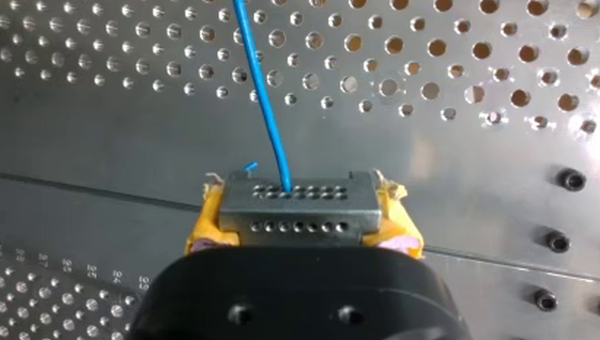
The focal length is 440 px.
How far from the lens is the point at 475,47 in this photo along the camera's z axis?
0.206 metres

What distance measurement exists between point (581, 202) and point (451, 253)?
0.209ft

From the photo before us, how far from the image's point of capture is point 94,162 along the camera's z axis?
0.275 meters

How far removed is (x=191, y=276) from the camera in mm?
81

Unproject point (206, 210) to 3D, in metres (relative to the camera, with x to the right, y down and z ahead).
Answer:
(-0.027, 0.012, 0.126)

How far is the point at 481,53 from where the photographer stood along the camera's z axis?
20.6 centimetres

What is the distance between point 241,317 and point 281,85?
0.173m

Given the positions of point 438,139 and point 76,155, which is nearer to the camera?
point 438,139

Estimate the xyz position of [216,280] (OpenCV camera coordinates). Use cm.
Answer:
(-1.5, 2.0, 8.0)

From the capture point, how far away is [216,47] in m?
0.239

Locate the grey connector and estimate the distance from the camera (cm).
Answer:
[300, 203], 11.7 cm

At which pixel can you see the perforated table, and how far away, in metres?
[464, 60], 0.208 metres

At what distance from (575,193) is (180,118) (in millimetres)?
208

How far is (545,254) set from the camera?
0.702 ft

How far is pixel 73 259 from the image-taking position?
29.4 cm

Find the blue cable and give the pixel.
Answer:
(260, 97)

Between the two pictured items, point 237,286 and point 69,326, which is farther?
point 69,326

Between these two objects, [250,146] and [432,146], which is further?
[250,146]

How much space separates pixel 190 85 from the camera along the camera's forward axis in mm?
249

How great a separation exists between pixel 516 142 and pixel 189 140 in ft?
0.568
